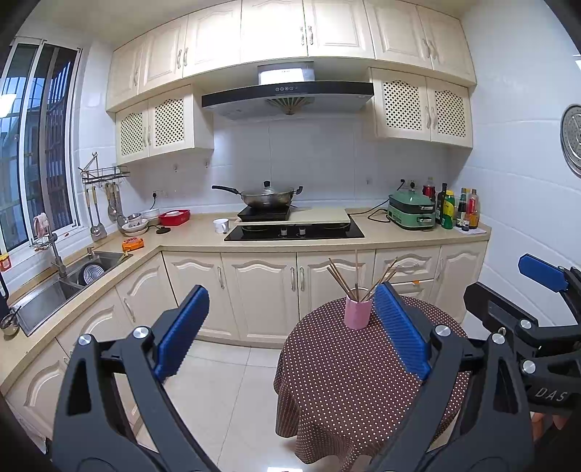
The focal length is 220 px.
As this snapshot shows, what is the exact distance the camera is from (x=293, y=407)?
0.430 meters

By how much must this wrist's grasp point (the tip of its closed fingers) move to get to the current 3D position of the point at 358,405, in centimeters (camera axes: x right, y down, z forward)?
(14.9, 36.3, 22.6)

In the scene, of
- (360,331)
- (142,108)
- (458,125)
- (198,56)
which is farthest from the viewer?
(142,108)

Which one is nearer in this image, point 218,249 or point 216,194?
point 218,249

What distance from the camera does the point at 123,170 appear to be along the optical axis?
1.366 m

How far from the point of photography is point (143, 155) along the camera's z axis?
1270 millimetres

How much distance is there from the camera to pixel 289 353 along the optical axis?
1.782 feet

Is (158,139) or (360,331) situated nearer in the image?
(360,331)

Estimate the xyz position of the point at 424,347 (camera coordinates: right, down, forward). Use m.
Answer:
(0.050, 0.046, 0.064)

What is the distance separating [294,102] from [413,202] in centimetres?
89.7

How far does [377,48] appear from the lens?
2.907 feet

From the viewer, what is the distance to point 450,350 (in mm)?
57

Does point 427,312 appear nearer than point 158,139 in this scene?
Yes

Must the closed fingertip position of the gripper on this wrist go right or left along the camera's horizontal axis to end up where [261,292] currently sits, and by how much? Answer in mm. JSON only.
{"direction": "left", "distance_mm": 162}

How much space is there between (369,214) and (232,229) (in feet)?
3.131

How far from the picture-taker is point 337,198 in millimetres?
1601

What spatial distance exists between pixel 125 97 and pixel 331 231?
5.485ft

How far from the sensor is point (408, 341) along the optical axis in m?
0.074

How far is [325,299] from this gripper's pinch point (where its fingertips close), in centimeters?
113.2

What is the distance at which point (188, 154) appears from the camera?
156.2 cm

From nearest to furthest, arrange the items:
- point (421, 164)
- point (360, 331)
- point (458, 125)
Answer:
point (360, 331), point (458, 125), point (421, 164)

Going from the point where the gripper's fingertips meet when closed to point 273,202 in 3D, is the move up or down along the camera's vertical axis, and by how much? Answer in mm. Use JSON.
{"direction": "up", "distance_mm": 164}

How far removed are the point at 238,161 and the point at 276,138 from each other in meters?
0.319

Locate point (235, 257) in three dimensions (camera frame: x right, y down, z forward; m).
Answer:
(-0.294, 0.170, 1.139)

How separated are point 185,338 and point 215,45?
56.90 inches

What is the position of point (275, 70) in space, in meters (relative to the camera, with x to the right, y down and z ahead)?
(-0.091, -0.852, 1.029)

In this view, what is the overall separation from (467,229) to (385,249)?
2.085ft
